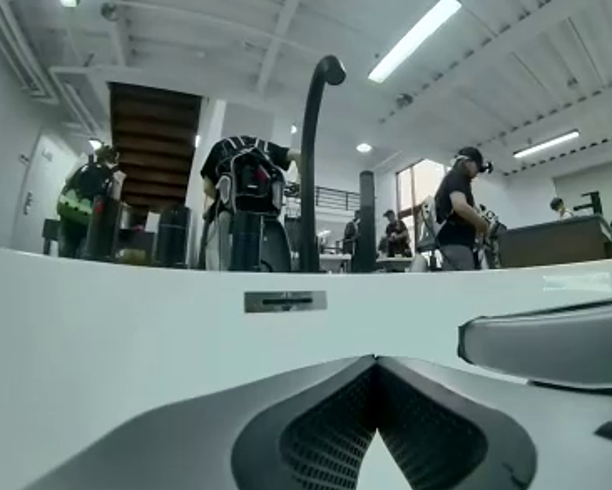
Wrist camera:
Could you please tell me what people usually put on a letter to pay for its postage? A postage stamp.
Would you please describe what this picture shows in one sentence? From inside what looks like a white tub, with gripper fingers in the foreground, the view looks past a tall dark curved spout to several people in a bright, high-ceilinged room.
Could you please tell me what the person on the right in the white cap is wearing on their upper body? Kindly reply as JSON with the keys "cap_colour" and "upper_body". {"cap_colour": "dark, not white", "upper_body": "a dark short-sleeved top"}
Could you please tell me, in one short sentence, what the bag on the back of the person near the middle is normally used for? A backpack is normally used for carrying belongings on one's back.
Is the distance from the camera to the dark curved faucet at (x=311, y=137) smaller than the distance from the camera to the spot at (x=159, y=154)? yep
